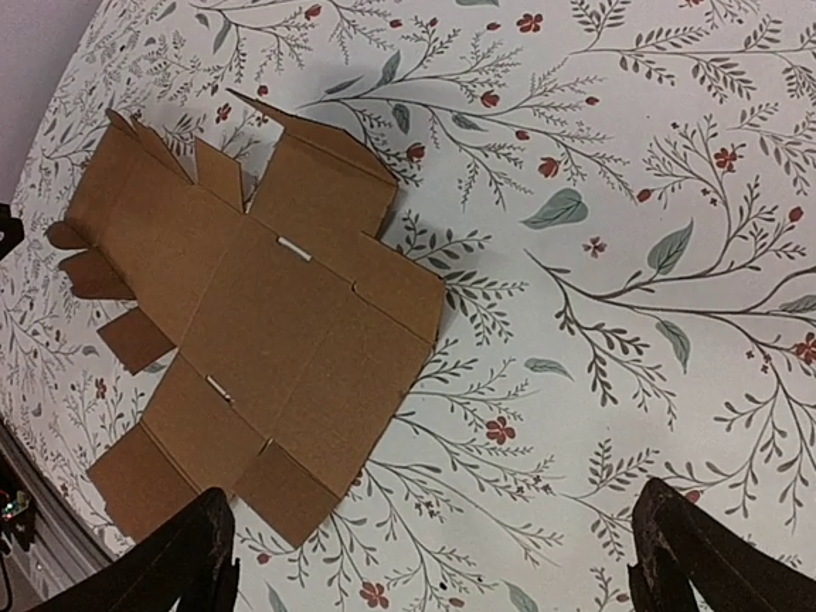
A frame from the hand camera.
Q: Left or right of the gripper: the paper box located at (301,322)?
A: I'd say left.
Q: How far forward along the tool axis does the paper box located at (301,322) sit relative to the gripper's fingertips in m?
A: Around 0.176 metres forward.
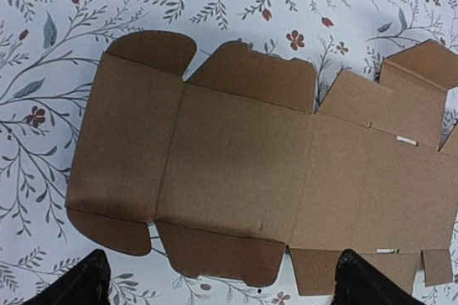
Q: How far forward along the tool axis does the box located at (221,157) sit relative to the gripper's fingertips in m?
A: Around 0.107 metres forward.
